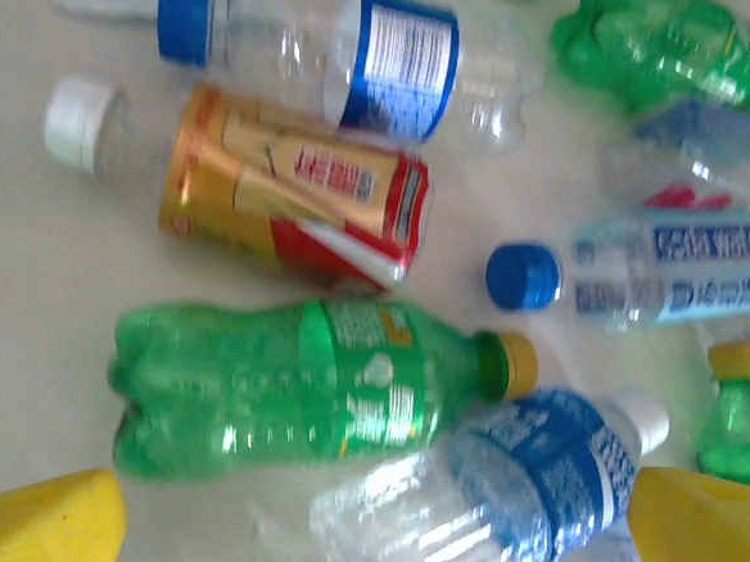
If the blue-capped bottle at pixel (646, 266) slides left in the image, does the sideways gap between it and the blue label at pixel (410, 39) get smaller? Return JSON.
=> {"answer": "yes"}
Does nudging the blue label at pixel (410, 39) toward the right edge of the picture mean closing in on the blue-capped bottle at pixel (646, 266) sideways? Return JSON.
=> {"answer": "yes"}
